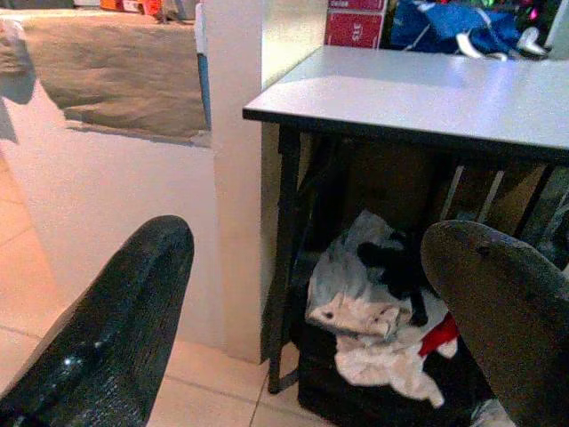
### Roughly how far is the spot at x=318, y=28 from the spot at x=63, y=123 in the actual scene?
Just about 62.5 cm.

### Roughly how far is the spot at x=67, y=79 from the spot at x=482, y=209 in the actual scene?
Just about 119.3 cm.

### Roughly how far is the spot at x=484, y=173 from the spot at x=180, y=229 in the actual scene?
Just about 123.1 cm.

